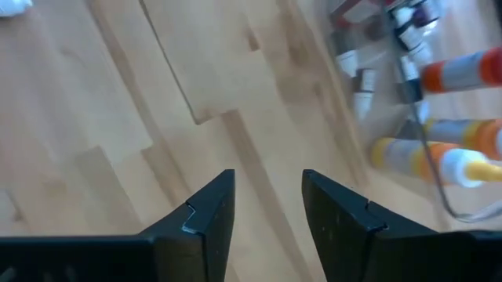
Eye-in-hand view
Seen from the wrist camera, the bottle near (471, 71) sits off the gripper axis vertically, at 3.4 centimetres up.
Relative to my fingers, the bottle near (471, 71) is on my right.
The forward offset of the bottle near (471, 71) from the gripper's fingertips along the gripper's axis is 13.6 centimetres.
